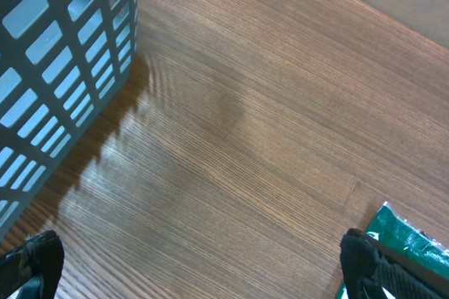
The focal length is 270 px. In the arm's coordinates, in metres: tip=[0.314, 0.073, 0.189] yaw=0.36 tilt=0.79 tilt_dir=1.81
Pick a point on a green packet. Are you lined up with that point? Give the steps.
Green packet: pixel (390, 228)
Spot straight below the gripper: (180, 242)
Gap right in the image ~ 0.246 m
Gap up in the image ~ 0.017 m
Image right, in the arm's axes = (cos(yaw), sin(yaw)) = (cos(0.36), sin(0.36)) = (0.936, 0.352)
Image up, in the arm's axes = (-sin(yaw), cos(yaw)) = (-0.352, 0.936)
Move = gap right * image right + gap up * image up = 0.246 * (0.936, 0.352) + 0.017 * (-0.352, 0.936) = (0.224, 0.103) m
Goal = tip + move = (0.314, 0.073) + (0.224, 0.103) = (0.538, 0.176) m
Length of the move = sqrt(0.224**2 + 0.103**2) = 0.247 m
Lined up (within 0.02 m)? 0.247 >= 0.02, so no
